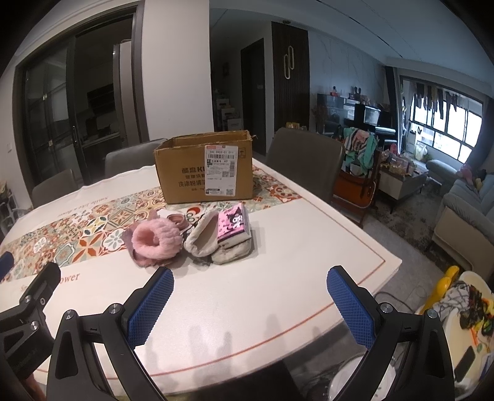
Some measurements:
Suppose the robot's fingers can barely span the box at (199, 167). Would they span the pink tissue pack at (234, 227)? yes
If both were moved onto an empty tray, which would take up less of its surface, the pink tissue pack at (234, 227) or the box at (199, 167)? the pink tissue pack
